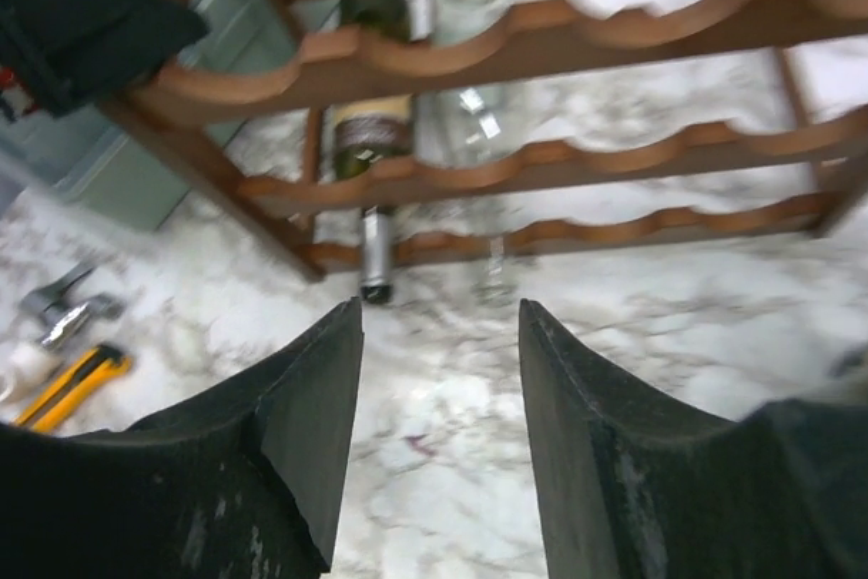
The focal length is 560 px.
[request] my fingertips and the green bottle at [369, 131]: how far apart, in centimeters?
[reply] My estimate: 32.8 centimeters.
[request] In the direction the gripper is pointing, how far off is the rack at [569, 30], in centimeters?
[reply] 13.8 centimeters from the fingertips.
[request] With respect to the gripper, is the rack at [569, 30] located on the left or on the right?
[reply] right
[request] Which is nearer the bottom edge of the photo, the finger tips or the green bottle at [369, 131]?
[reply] The finger tips are closer to the bottom edge than the green bottle at [369, 131].
